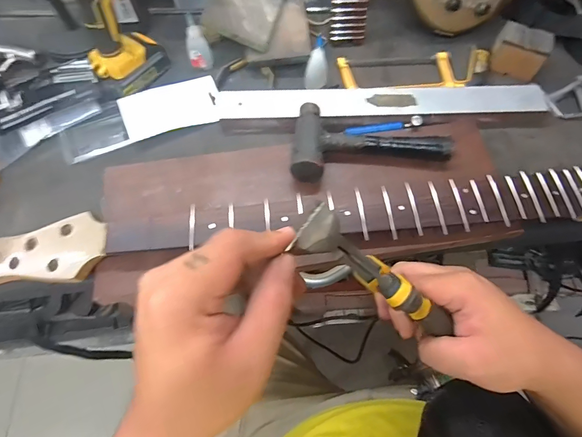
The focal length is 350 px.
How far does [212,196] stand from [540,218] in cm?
39.4

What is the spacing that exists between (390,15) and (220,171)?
1.431 ft

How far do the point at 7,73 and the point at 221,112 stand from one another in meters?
0.333

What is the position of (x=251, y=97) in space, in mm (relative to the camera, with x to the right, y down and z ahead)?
(-56, -174, 503)

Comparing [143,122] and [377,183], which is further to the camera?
[143,122]

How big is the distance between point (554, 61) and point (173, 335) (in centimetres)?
72.5

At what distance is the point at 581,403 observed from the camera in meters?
0.253

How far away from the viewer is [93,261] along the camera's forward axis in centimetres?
39.0

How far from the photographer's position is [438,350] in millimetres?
267

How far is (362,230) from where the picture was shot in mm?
391

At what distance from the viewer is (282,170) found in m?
0.464

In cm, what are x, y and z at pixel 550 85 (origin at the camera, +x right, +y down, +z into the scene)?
(45.1, -23.1, 58.2)

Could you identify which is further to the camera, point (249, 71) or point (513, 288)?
point (513, 288)

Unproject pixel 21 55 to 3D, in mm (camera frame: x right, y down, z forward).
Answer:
(-404, -246, 545)

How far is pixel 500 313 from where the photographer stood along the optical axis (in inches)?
10.29

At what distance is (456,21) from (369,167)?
335 mm

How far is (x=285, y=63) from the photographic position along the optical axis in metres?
0.564

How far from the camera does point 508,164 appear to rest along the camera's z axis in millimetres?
470

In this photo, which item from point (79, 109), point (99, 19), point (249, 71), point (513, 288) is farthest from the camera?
point (513, 288)

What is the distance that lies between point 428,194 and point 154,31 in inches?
21.01

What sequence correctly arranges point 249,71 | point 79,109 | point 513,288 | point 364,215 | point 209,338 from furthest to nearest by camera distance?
point 513,288
point 249,71
point 79,109
point 364,215
point 209,338

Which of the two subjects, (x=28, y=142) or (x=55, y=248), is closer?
(x=55, y=248)

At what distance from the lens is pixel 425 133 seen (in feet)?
1.527
